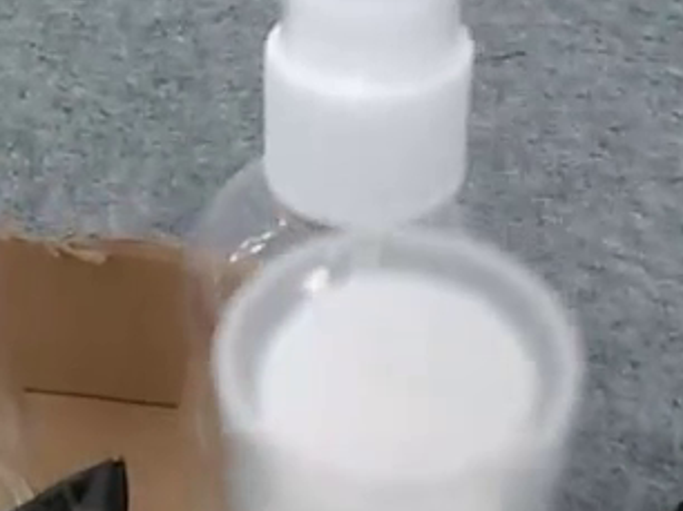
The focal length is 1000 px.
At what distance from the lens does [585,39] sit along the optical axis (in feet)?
1.11

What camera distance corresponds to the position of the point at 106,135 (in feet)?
0.94

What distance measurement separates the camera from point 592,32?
34.1cm

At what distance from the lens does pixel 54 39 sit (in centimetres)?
31.0

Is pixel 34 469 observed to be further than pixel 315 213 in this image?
Yes

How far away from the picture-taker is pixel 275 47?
0.12m

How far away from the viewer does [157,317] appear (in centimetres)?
20.4

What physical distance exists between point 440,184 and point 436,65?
0.053 ft

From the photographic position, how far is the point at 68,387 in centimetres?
22.0

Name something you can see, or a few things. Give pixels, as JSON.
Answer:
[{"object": "capped bottle", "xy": [391, 427]}]

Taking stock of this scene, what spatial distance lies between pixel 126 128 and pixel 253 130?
1.46 inches

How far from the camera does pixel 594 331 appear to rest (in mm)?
257

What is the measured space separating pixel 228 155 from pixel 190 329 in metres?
0.09

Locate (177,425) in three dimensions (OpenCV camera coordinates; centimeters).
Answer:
(-3.6, 3.8, 22.1)

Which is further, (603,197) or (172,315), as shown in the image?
(603,197)

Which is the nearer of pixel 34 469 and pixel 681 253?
pixel 34 469

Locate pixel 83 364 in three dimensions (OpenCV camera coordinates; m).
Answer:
(-0.056, 0.024, 0.215)

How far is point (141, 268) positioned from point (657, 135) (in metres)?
0.18
